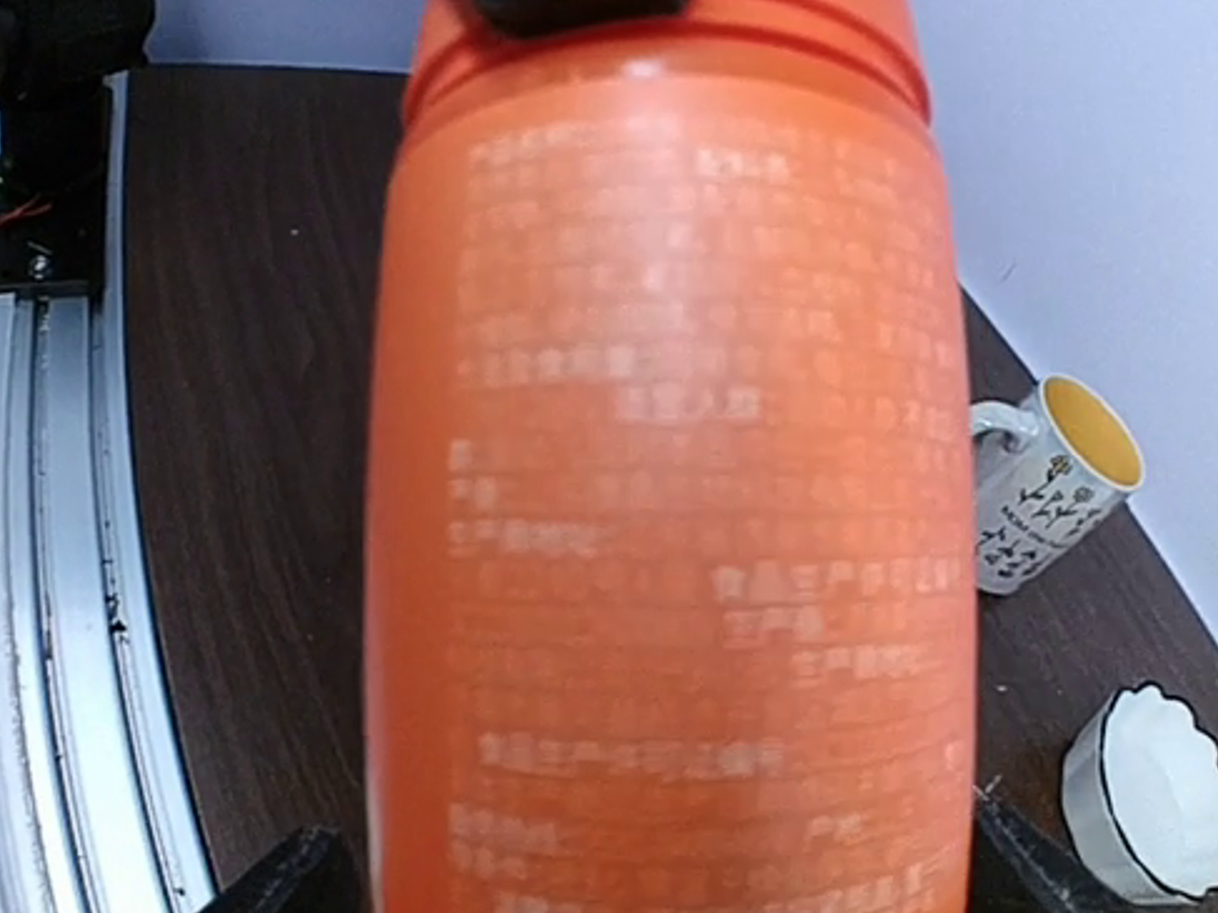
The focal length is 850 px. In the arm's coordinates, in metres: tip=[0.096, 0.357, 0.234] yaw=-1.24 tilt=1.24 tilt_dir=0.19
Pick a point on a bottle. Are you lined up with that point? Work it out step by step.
Bottle: at (669, 489)
Going straight down, the gripper lands at: (648, 863)
Gap right in the image ≈ -0.023 m, ignoring height (the point only appears right of the landing spot because of the viewpoint)
Gap up in the image ≈ 0.004 m
Image right, in the arm's axes = (cos(yaw), sin(yaw)) = (cos(-1.24), sin(-1.24)) = (0.325, -0.946)
Image up, in the arm's axes = (-sin(yaw), cos(yaw)) = (0.946, 0.325)
Move = gap right × image right + gap up × image up = -0.023 × (0.325, -0.946) + 0.004 × (0.946, 0.325) = (-0.004, 0.023) m
Target = tip + move = (0.096, 0.357) + (-0.004, 0.023) = (0.092, 0.380) m
Distance to move = √((-0.004)² + 0.023²) = 0.023 m
Lined up (within 0.02 m)? 0.023 ≥ 0.02, so no
